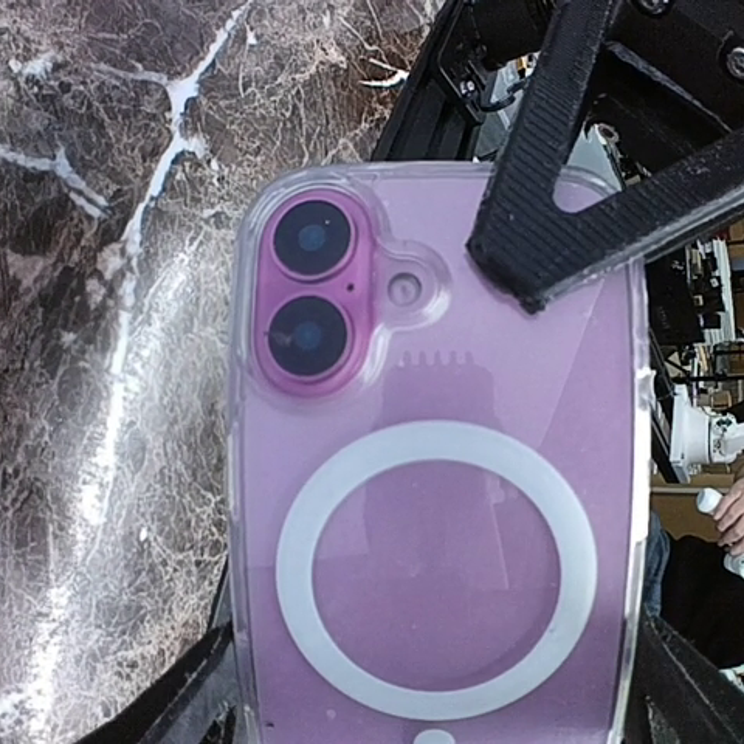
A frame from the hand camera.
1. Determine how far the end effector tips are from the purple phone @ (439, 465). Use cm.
4.0 cm from the fingertips.
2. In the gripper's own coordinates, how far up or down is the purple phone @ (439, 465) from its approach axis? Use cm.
It's 3.9 cm up.
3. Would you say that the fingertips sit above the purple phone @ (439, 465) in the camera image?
No.
